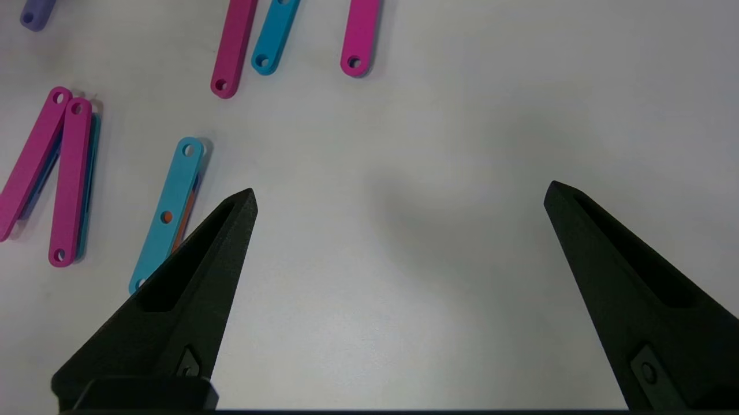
Where along the depth axis is the blue strip at column 170, row 214, counting from the camera?
Options: 26.8 cm | 103.6 cm | 52.7 cm
26.8 cm

Where along the depth axis is the point at column 429, row 93, counting from the camera?
Options: 25.9 cm | 13.6 cm | 7.1 cm
25.9 cm

Where along the depth axis is the point at column 331, row 185, counting from the camera?
Options: 14.4 cm | 26.0 cm
26.0 cm

Where along the depth axis is the point at column 617, row 253, counting from the camera?
Options: 16.6 cm | 8.7 cm
8.7 cm

Where along the depth axis is the point at column 369, row 215, counting from the camera?
Options: 5.7 cm | 12.0 cm | 2.7 cm | 25.3 cm
25.3 cm

Where along the depth axis is the point at column 336, row 267, counting from the camera?
Options: 52.1 cm | 17.5 cm | 25.2 cm | 36.2 cm
25.2 cm

From the camera, how far is the point at column 135, row 214?
Options: 6.1 cm | 28.0 cm | 13.1 cm
28.0 cm

